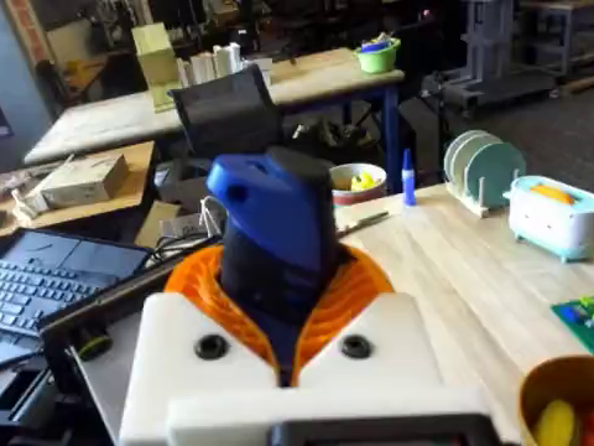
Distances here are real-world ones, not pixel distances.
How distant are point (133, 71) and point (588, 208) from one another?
13.374 feet

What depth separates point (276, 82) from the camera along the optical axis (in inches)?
87.77

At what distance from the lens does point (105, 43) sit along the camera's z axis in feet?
13.566

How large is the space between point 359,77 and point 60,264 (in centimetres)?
165.3

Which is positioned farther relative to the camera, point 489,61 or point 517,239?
point 489,61

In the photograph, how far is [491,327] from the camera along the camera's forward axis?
62.6 centimetres

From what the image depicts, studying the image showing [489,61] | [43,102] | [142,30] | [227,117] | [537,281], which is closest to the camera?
[537,281]

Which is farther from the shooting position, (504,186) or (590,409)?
(504,186)

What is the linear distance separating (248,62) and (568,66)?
315.7 cm

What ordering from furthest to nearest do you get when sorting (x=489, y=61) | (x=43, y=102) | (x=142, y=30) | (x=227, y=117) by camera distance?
(x=489, y=61)
(x=43, y=102)
(x=142, y=30)
(x=227, y=117)

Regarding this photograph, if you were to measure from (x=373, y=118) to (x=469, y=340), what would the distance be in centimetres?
250.0

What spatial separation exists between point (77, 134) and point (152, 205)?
105.5 cm

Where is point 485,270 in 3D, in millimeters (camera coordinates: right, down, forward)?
(298, 75, 732)

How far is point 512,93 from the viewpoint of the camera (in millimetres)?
3610

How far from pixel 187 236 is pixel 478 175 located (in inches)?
22.23

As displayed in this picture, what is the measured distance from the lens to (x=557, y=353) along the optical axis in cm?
57.8

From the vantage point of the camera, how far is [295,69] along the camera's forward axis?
2.418 m

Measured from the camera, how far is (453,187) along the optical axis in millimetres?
947

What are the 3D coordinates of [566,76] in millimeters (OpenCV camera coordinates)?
(2316, -1267, 3988)

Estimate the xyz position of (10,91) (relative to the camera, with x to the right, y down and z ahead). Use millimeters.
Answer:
(-1685, -776, 2582)

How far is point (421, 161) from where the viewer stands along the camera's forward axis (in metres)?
3.024

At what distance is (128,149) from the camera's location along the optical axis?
1.803m

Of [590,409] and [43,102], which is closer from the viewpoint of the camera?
[590,409]
